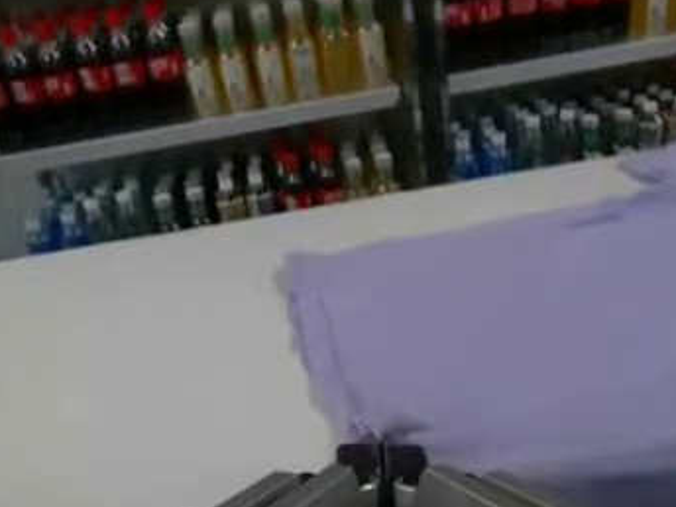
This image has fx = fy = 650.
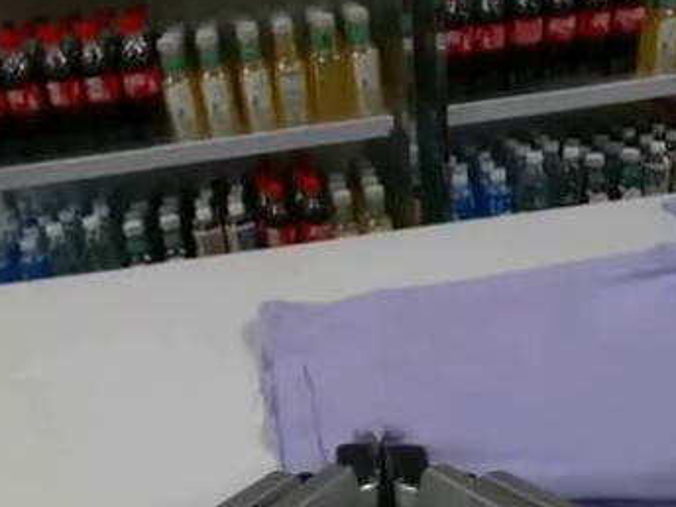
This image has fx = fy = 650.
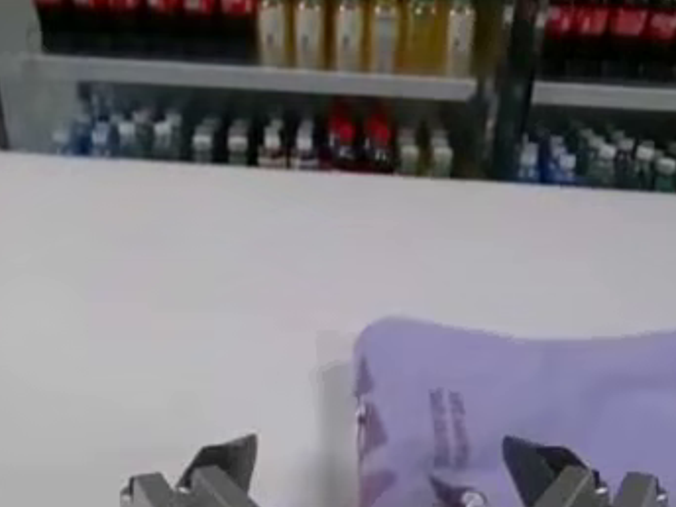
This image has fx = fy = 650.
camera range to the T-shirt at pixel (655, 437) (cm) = 29.4
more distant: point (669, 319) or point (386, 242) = point (386, 242)
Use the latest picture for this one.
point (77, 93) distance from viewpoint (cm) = 158.7
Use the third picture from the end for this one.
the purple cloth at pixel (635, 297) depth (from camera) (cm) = 44.8
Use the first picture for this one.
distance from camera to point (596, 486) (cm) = 30.9
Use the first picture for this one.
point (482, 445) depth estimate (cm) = 34.0
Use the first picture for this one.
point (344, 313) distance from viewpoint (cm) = 48.9
